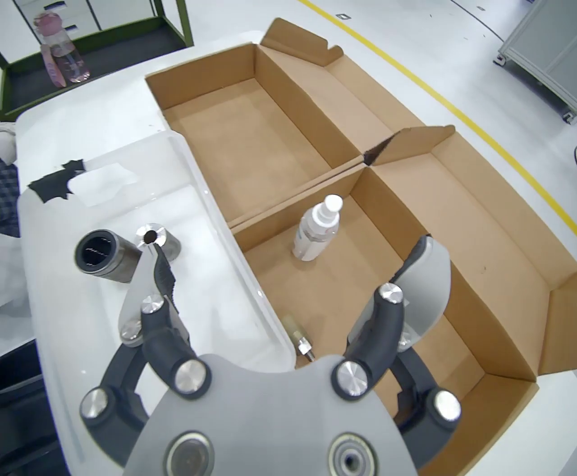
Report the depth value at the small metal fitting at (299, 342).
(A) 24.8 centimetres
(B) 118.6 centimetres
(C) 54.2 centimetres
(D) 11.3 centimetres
(A) 24.8 centimetres
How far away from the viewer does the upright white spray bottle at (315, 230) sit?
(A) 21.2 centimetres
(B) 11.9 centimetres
(A) 21.2 centimetres
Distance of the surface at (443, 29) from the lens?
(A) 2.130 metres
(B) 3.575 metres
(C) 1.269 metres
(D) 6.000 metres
(A) 2.130 metres
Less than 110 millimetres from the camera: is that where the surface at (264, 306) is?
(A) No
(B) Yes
(A) No
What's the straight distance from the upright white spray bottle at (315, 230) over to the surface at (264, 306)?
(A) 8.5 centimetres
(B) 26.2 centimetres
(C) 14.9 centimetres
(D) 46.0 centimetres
(A) 8.5 centimetres
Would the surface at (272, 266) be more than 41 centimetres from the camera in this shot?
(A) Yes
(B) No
(B) No
